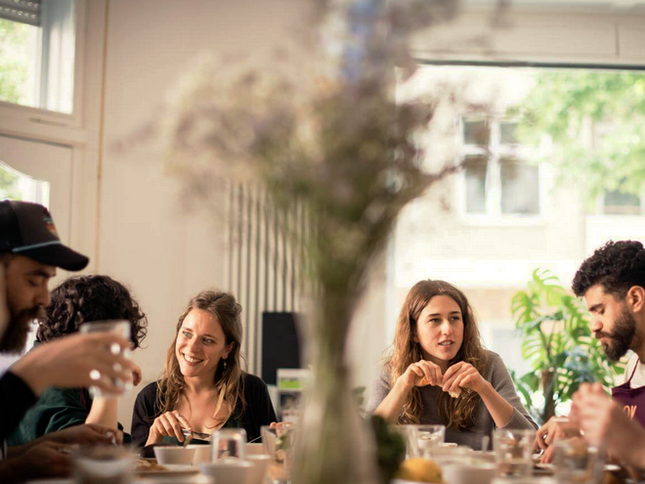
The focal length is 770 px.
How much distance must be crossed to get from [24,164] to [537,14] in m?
3.33

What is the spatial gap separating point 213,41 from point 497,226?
555 centimetres

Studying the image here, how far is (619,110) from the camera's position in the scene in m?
8.58

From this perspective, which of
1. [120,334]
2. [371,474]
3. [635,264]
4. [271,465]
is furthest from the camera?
[635,264]

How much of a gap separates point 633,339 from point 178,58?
3.26 meters

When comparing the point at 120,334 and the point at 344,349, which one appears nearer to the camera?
the point at 344,349

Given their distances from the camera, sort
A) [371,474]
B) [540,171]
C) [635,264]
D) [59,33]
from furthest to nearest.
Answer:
[540,171] → [59,33] → [635,264] → [371,474]

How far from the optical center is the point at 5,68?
13.8 feet

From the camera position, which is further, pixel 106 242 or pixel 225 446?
pixel 106 242

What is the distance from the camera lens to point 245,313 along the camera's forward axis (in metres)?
4.75

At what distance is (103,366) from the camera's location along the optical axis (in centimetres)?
149

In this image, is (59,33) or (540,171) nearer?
(59,33)

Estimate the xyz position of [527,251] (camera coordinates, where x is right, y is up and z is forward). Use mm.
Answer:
(2540, -121, 9505)

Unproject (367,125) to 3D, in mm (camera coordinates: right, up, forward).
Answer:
(70, 178, 1178)

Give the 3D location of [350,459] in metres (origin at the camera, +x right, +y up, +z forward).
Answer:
(0.04, -0.32, 1.15)

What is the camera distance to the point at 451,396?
3.05 m

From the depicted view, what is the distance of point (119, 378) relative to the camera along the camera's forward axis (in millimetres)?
1526

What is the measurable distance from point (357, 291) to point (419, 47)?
12.5 ft

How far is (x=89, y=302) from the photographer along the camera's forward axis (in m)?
2.70

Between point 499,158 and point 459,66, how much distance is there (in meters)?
4.19

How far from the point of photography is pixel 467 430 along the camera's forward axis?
3.01 m

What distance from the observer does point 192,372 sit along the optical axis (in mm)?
2956

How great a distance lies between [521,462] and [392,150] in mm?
815
